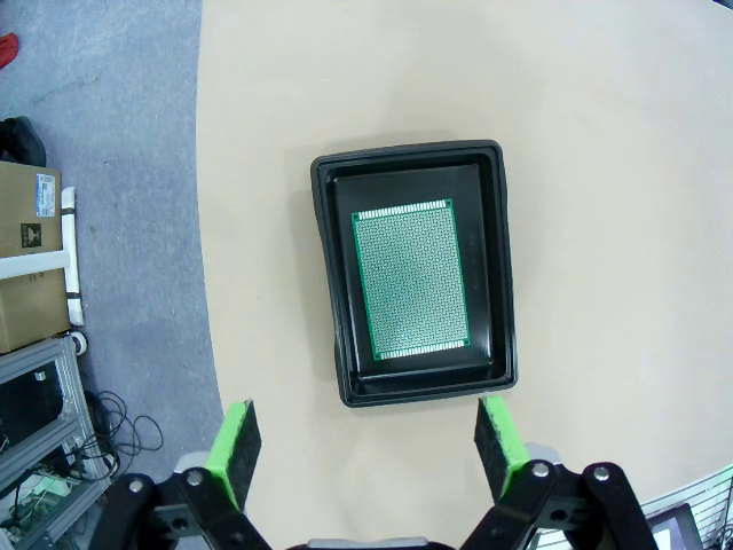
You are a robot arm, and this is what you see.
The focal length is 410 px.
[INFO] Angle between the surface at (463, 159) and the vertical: 16 deg
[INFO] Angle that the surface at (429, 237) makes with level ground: 3 deg
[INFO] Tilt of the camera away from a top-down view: 7 deg
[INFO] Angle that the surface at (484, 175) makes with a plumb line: 14 deg
